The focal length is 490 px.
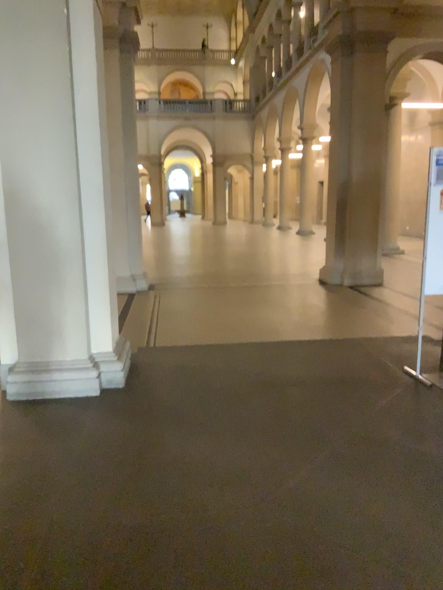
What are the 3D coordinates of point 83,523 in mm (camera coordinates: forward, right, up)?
(2383, -667, -1139)

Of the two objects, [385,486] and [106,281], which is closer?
[385,486]

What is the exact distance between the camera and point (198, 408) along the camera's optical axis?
370cm

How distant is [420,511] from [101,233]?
3044mm

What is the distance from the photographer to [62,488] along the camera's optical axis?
2668mm

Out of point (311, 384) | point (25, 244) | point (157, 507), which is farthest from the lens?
point (311, 384)

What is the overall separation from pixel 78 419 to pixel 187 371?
4.00 ft

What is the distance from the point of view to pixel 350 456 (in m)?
2.97

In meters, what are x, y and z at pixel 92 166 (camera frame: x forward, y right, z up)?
(3.91, -1.02, 0.98)

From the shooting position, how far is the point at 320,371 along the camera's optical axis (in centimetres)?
445

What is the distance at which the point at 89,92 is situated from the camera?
387 centimetres

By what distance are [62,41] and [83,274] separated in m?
1.77

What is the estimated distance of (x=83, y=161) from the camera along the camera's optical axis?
3854mm

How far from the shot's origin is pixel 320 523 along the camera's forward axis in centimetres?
236

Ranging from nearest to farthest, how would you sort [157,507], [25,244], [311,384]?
[157,507]
[25,244]
[311,384]

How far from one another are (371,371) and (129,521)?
2.74 m

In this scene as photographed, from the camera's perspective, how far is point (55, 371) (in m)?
4.03

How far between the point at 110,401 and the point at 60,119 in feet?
7.21

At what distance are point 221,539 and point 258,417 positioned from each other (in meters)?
1.33

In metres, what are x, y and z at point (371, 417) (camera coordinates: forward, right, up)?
(3.52, 1.08, -0.92)

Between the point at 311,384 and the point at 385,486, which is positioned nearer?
the point at 385,486

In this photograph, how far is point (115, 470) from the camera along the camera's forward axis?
2.85 m
